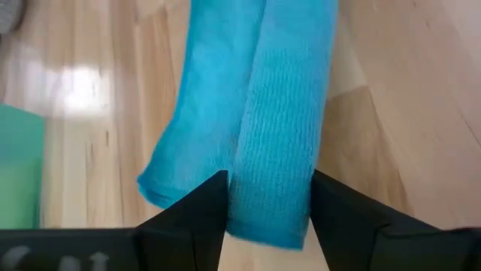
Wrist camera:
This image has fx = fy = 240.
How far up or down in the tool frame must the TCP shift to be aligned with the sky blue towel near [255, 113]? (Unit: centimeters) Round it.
3 cm up
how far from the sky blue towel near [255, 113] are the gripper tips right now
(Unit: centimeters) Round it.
roughly 3 cm
